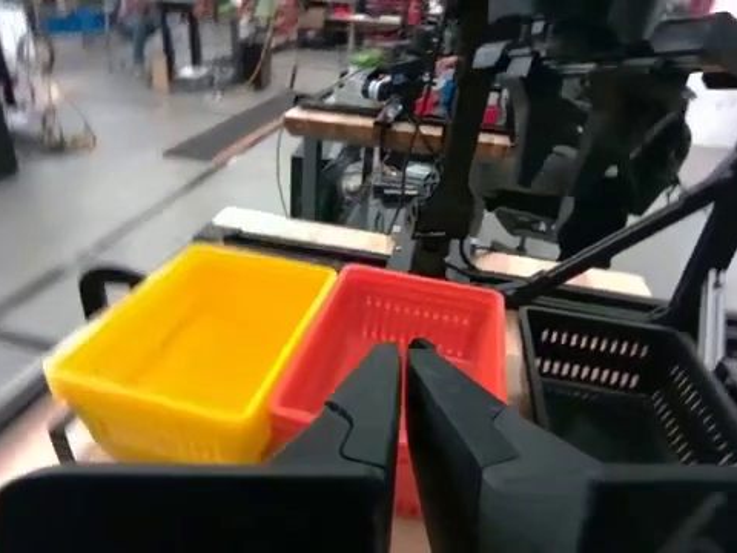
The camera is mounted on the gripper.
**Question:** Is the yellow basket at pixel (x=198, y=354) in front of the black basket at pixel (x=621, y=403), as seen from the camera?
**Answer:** yep

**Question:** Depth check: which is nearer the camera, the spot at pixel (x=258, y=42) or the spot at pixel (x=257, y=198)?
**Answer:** The spot at pixel (x=257, y=198) is closest.

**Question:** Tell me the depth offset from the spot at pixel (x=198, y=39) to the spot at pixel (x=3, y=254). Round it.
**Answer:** Around -3.0 m, I think.

